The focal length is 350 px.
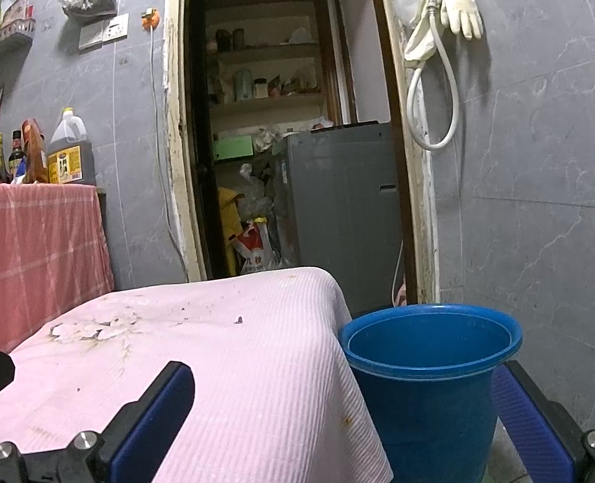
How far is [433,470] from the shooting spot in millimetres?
373

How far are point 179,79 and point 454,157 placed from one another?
860 mm

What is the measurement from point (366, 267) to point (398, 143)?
21.39 inches

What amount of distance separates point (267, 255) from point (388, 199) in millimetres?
785

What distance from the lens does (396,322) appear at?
1.863ft

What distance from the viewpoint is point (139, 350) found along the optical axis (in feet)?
1.001

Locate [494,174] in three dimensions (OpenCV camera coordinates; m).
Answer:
(0.517, -0.190, 0.809)

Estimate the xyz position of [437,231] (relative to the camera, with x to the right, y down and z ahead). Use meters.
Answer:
(0.432, -0.035, 1.021)

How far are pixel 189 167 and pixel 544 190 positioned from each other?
3.014ft

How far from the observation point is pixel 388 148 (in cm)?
136.8

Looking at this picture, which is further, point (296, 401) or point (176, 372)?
point (296, 401)

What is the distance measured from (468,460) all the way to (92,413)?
46.4 cm

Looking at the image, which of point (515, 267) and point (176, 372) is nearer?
point (176, 372)

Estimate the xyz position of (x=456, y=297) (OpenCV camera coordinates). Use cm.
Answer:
(52.1, 17.9, 104.6)

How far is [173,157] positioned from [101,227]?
27.4cm

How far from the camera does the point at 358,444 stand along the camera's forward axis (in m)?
0.290

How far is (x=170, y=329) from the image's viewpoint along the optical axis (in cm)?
35.0

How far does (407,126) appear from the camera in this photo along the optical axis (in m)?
1.000

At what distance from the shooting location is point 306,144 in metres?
1.295

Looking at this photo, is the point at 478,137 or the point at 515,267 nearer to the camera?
the point at 515,267

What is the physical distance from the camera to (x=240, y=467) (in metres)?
0.171

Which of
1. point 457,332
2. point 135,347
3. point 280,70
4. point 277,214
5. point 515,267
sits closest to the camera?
point 135,347

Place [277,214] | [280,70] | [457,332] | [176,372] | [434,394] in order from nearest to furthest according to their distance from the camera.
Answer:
[176,372]
[434,394]
[457,332]
[277,214]
[280,70]
